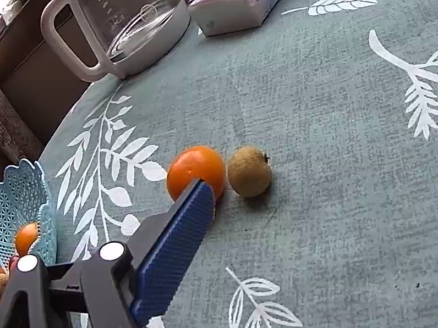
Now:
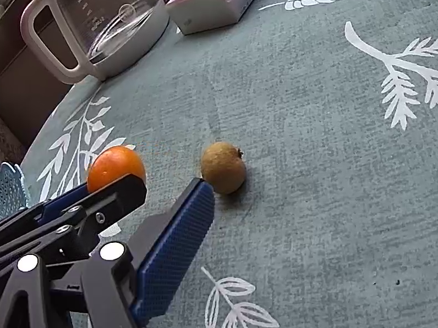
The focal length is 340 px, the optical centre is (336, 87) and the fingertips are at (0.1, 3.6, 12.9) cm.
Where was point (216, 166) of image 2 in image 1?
[243, 170]
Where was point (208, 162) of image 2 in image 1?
[235, 166]
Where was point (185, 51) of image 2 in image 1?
[208, 54]
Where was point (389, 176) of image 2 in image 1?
[411, 184]
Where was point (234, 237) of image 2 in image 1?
[260, 239]
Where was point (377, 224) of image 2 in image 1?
[400, 230]
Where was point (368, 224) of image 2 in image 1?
[391, 229]
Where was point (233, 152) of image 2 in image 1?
[260, 157]
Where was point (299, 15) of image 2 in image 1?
[323, 21]
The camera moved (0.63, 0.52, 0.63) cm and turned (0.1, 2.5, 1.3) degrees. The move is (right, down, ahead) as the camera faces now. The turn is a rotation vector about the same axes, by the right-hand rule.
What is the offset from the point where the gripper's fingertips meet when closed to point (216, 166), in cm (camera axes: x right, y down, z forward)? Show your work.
Same point in image 1: (243, 170)
Lens distortion: too large to triangulate
Depth by eye ≈ 17.1 cm
Right of the camera ≈ -6.5 cm
Down from the camera ≈ 4.3 cm
From the fingertips = (right, down, depth) − fingertips = (-6.5, 4.3, 17.1) − (0.1, 3.6, 12.9) = (-6.6, 0.7, 4.2) cm
Between the fingers? no
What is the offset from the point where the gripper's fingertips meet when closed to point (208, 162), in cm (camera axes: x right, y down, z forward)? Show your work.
Same point in image 1: (235, 166)
Lens distortion: too large to triangulate
Depth by eye ≈ 17.3 cm
Right of the camera ≈ -7.0 cm
Down from the camera ≈ 4.1 cm
From the fingertips = (right, down, depth) − fingertips = (-7.0, 4.1, 17.3) − (0.1, 3.6, 12.9) = (-7.1, 0.5, 4.4) cm
Between the fingers? no
